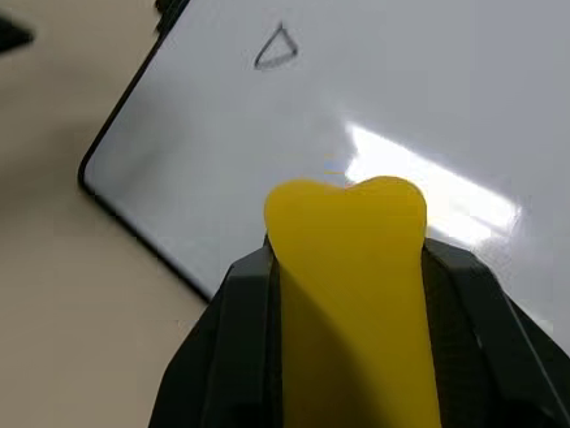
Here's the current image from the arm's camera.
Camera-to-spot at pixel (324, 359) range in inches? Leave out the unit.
3.4
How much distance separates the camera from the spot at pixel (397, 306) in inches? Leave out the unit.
3.5
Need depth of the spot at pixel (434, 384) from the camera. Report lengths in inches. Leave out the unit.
3.3
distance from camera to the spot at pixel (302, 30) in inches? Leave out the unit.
8.3
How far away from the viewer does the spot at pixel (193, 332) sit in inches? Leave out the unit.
2.9
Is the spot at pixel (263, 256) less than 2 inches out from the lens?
no
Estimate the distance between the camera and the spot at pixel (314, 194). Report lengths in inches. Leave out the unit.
4.0
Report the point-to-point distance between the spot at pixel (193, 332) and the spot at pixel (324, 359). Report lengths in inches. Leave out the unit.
1.0
